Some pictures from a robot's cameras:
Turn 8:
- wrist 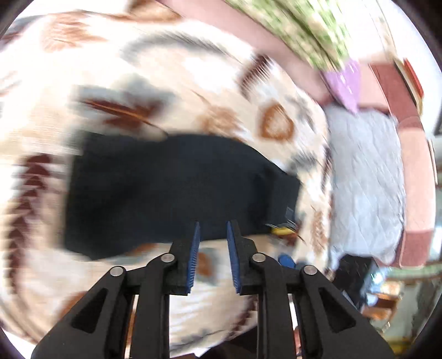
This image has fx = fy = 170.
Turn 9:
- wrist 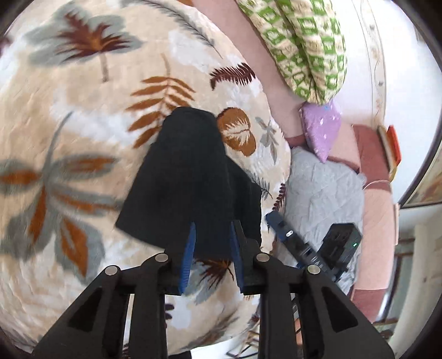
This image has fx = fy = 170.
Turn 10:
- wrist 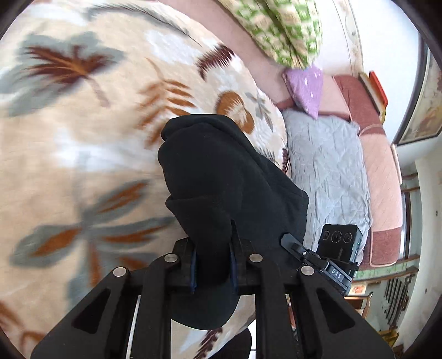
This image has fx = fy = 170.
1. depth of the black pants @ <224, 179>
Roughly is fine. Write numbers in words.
One hundred nineteen millimetres.
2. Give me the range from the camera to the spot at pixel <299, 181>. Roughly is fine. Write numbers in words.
Five hundred thirty millimetres.
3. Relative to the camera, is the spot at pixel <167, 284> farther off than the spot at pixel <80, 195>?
No.
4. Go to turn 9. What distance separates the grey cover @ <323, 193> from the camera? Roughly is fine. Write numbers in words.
Five hundred ten millimetres.
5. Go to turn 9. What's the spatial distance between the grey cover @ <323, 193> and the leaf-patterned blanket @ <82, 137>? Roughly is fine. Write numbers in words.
Six hundred forty-nine millimetres.
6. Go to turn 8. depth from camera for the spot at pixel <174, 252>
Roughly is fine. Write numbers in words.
Eighty-four millimetres.
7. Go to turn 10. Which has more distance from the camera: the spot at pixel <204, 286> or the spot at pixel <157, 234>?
The spot at pixel <157, 234>.
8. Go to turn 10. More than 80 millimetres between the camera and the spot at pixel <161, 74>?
Yes.
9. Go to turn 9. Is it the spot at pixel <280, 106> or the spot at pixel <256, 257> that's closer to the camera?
The spot at pixel <256, 257>.
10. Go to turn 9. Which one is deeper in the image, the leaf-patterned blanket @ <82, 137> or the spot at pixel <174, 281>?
The leaf-patterned blanket @ <82, 137>.
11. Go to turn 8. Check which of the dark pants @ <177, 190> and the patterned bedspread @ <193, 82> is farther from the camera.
The patterned bedspread.
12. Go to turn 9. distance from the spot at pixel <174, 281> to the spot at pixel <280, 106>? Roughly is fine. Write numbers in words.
Five hundred sixty-two millimetres.
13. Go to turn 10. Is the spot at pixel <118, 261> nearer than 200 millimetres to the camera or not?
Yes.
